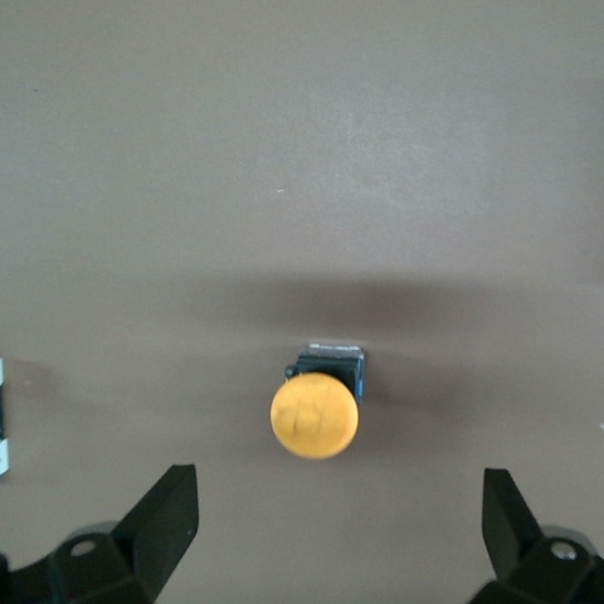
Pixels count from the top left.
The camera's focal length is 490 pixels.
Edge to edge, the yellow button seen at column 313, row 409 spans 3.9cm.
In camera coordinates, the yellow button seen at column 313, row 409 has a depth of 21.5cm.
